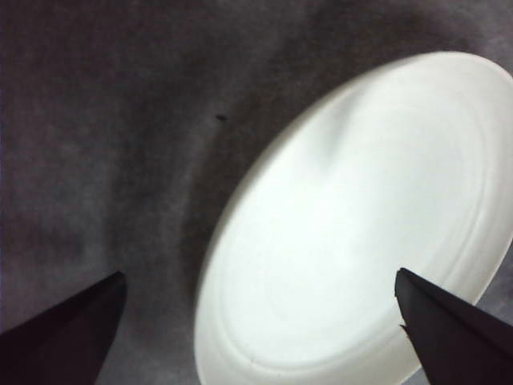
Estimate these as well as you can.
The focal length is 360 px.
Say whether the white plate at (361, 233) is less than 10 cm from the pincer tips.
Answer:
Yes
